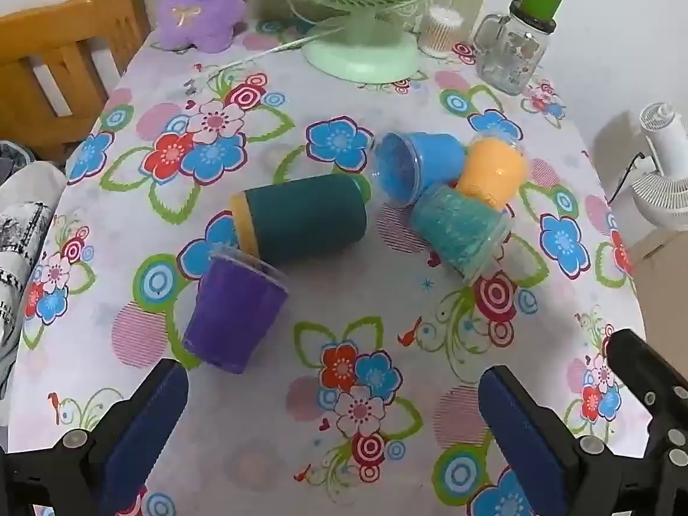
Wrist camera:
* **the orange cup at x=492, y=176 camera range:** 0.324m
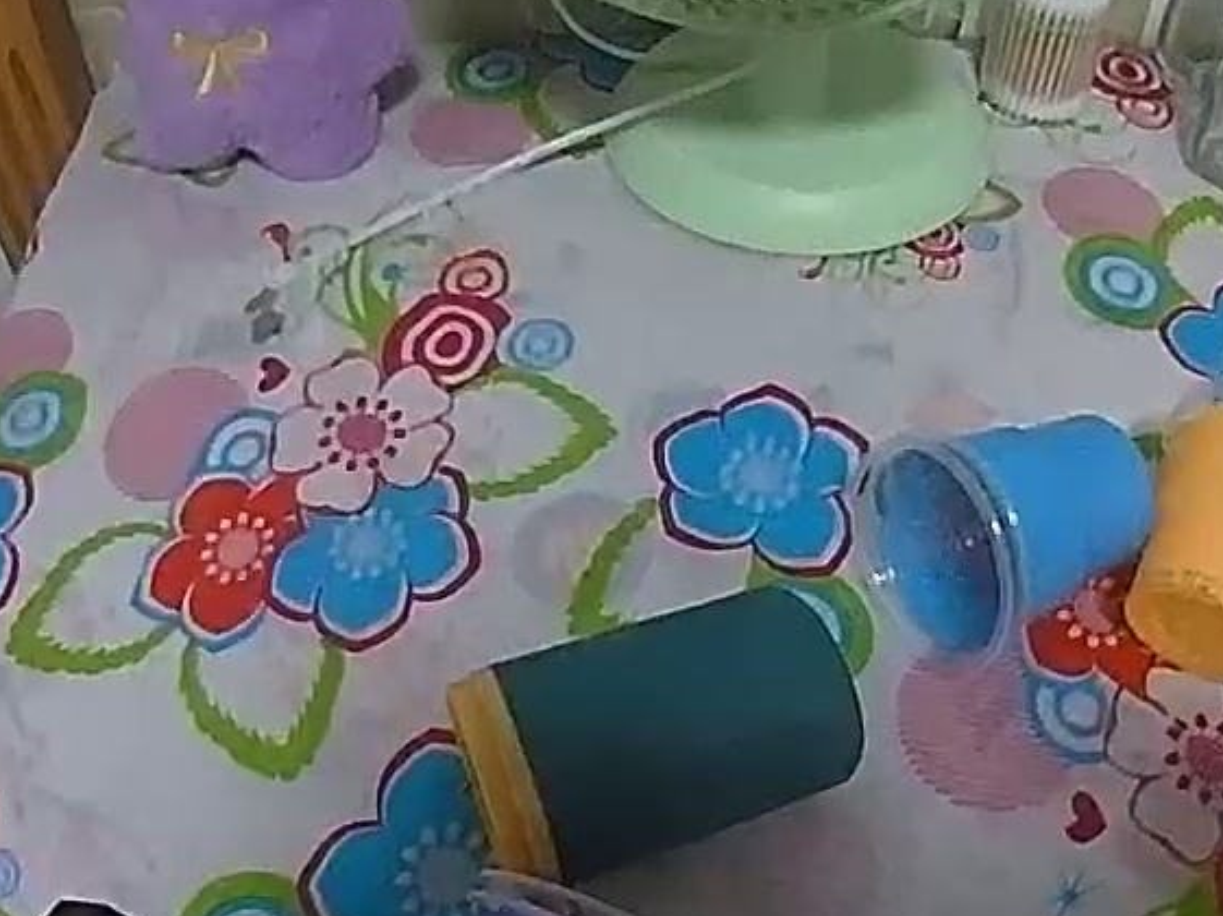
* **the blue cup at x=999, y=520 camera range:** 0.383m
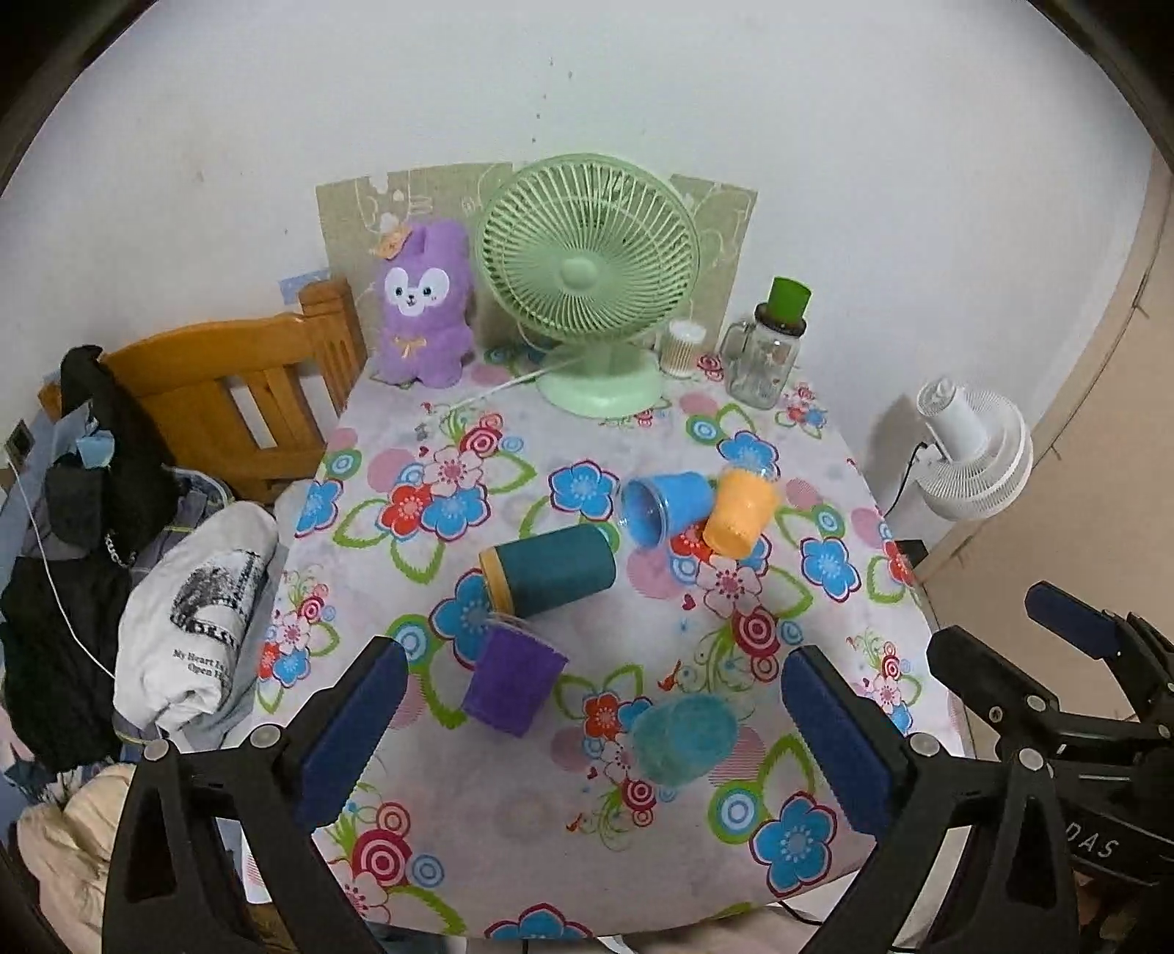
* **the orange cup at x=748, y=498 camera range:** 0.424m
